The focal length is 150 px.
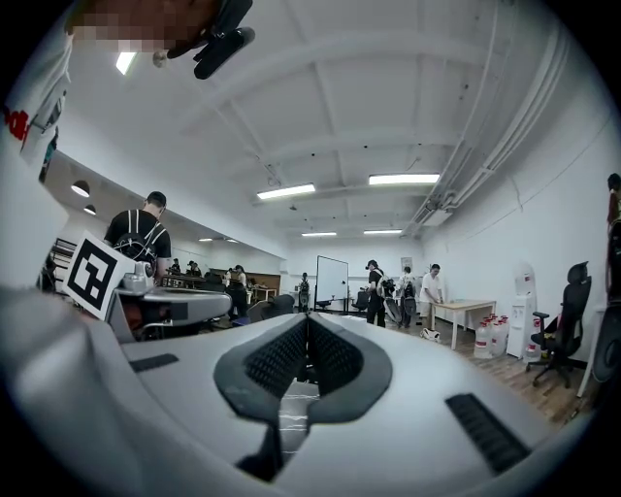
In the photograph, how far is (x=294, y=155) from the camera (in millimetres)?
2586

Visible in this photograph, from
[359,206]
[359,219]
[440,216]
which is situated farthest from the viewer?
[359,219]

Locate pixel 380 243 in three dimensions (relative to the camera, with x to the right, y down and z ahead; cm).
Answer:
(268.8, -0.4, 522.8)

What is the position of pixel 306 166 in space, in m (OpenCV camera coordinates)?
(-0.089, -1.700, 3.010)

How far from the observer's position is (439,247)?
3.576m

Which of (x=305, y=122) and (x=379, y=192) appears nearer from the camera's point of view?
(x=305, y=122)

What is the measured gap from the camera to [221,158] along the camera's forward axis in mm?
2729

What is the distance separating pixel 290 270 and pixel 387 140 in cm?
523.0

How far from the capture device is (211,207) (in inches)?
114.63

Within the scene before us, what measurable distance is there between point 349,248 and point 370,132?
13.280 feet

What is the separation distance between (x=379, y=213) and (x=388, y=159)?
1.988 meters

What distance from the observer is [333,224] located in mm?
5101

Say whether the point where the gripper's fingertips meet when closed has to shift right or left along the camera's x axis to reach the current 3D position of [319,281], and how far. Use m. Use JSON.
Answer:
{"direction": "right", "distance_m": 0.190}

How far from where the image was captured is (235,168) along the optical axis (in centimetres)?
299.9

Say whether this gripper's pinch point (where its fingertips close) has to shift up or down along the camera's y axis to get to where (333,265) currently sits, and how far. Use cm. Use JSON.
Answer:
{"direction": "down", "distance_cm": 42.8}

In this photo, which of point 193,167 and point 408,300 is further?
point 408,300

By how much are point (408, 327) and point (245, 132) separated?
5777 millimetres

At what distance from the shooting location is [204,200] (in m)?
2.730

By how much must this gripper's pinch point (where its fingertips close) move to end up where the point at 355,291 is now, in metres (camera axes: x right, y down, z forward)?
(1.715, 1.769, 5.091)

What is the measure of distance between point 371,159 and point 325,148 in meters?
1.001

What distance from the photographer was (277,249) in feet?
18.139

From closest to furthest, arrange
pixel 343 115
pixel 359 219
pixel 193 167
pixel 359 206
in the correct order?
pixel 343 115 < pixel 193 167 < pixel 359 206 < pixel 359 219

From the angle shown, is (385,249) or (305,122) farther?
(385,249)

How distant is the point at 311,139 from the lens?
7.852 ft

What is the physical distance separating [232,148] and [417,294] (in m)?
6.710

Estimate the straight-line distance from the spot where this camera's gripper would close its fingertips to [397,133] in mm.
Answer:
3062

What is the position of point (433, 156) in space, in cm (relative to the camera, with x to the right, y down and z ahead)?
(249.1, -175.2, 216.7)
